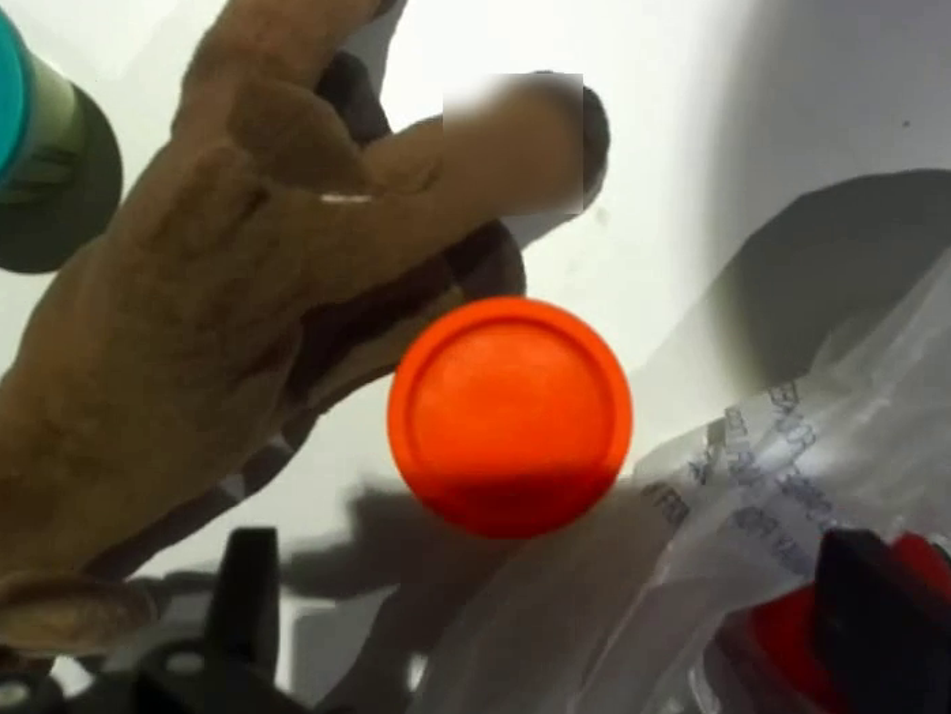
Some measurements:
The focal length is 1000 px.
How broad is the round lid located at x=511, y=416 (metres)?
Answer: It's about 0.051 metres across.
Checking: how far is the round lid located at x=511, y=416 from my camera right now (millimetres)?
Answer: I'd say 209 millimetres.
